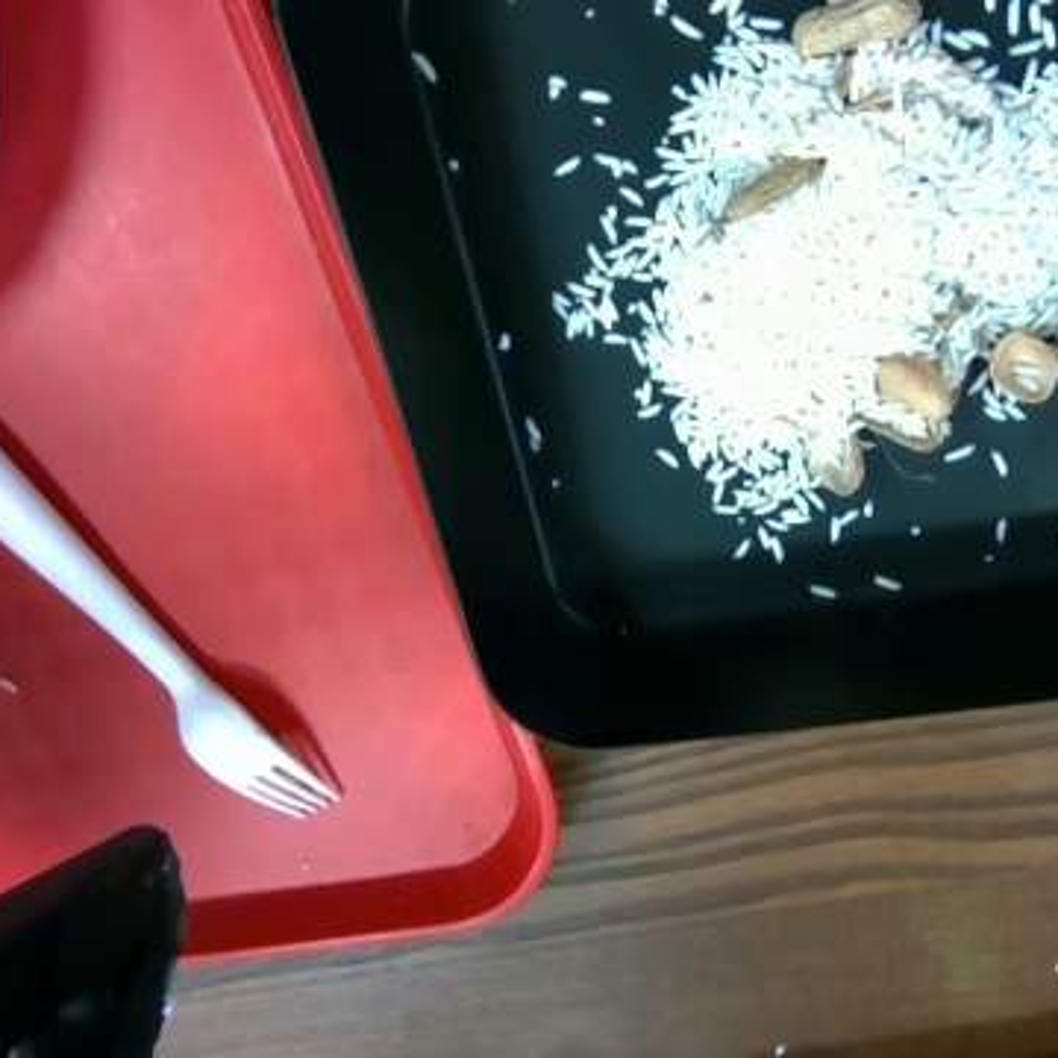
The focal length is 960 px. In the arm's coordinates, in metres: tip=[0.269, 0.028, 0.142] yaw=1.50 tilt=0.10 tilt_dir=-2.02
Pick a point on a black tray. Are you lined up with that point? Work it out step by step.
Black tray: at (650, 642)
Spot straight below the gripper: (698, 437)
Gap right in the image ~ -0.011 m
Gap up in the image ~ -0.058 m
Image right, in the arm's axes = (cos(yaw), sin(yaw)) = (cos(1.50), sin(1.50)) = (0.071, 0.997)
Image up, in the arm's axes = (-sin(yaw), cos(yaw)) = (-0.997, 0.071)
Move = gap right * image right + gap up * image up = -0.011 * (0.071, 0.997) + (-0.058) * (-0.997, 0.071) = (0.057, -0.015) m
Goal = tip + move = (0.269, 0.028) + (0.057, -0.015) = (0.326, 0.013) m
Distance to move = sqrt(0.057**2 + (-0.015)**2) = 0.059 m
Lined up (within 0.02 m)? 0.059 >= 0.02, so no
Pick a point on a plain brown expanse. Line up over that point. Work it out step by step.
Plain brown expanse: at (818, 891)
Spot straight below the gripper: (698, 437)
Gap right in the image ~ 0.040 m
Gap up in the image ~ -0.144 m
Image right, in the arm's axes = (cos(yaw), sin(yaw)) = (cos(1.50), sin(1.50)) = (0.071, 0.997)
Image up, in the arm's axes = (-sin(yaw), cos(yaw)) = (-0.997, 0.071)
Move = gap right * image right + gap up * image up = 0.040 * (0.071, 0.997) + (-0.144) * (-0.997, 0.071) = (0.146, 0.030) m
Goal = tip + move = (0.269, 0.028) + (0.146, 0.030) = (0.415, 0.058) m
Distance to move = sqrt(0.146**2 + 0.030**2) = 0.149 m
Lined up already (within 0.02 m)? 0.149 >= 0.02, so no
